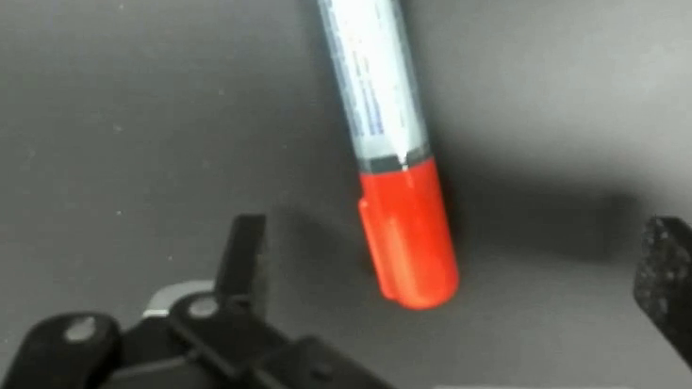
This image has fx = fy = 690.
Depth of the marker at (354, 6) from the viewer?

Estimated at 14.8 cm.

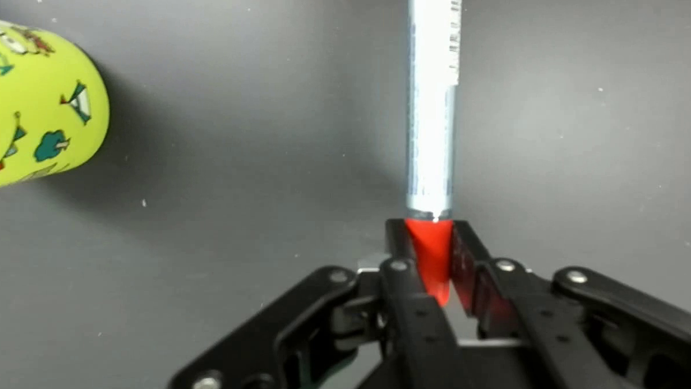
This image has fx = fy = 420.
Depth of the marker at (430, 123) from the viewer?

Estimated at 15.0 cm.

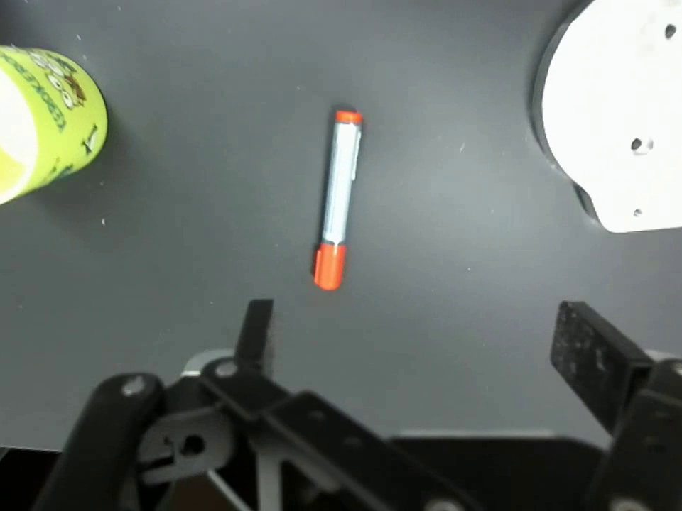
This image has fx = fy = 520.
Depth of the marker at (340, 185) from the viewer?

Estimated at 35.9 cm.

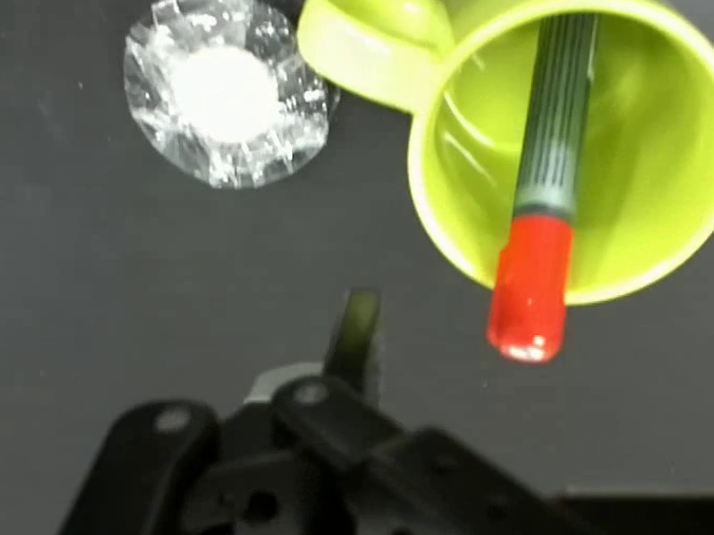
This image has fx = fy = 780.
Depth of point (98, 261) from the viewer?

Estimated at 34.4 cm.

